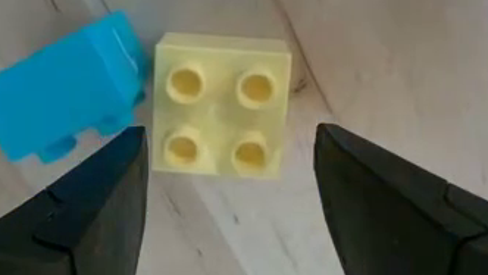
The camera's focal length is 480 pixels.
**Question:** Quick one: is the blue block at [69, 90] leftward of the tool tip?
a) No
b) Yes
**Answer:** b

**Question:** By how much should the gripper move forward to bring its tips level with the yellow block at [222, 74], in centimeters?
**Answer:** 0.8 cm

